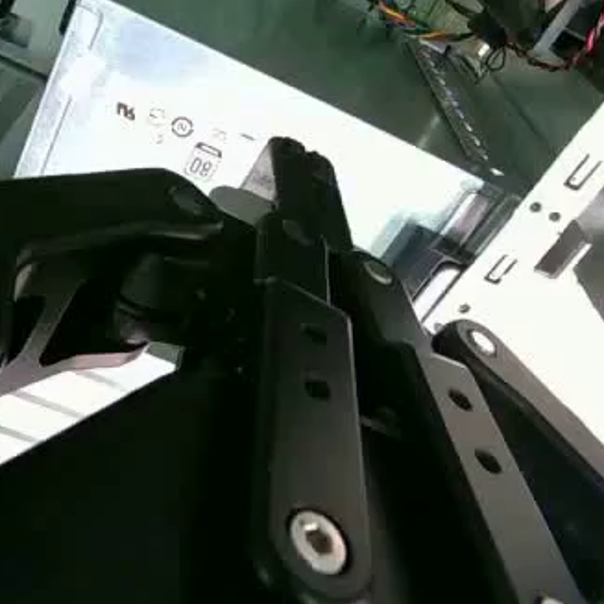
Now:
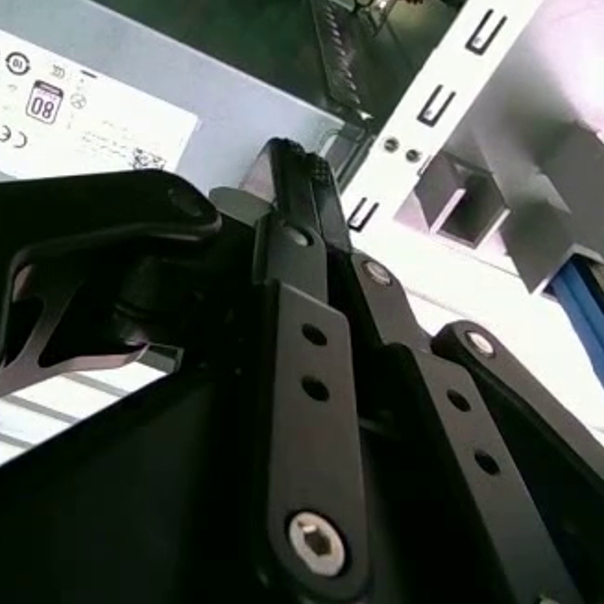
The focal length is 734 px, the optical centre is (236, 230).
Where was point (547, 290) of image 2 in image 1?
out of view
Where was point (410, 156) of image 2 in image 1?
[553, 217]
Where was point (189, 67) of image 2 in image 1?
[343, 131]
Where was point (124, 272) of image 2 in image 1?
on the gripper
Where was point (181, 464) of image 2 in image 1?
on the gripper
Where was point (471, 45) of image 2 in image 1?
out of view
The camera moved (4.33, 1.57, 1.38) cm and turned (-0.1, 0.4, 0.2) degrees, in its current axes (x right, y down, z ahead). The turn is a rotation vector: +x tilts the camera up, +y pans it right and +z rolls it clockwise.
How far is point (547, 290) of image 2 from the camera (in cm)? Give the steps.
Match in image 1: out of view, so can't triangulate
Depth ~ 38.2 cm
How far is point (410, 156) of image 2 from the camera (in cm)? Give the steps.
Match in image 1: (553, 217)
Lens distortion: small
With the camera's turn undone = (553, 217) rotated by (0.1, -0.4, -0.2) degrees = (547, 215)
Disparity in x = 547 - 410 = 137 px
Pixels from centre = 547 - 236 = 311 px
Depth = (focal length * move right - pixels from centre * move ahead) / disparity = (734 * 4.33 - 311 * 1.38) / 137 = (3178.22 - 429.18) / 137 = 2749.04 / 137 = 20.1 cm
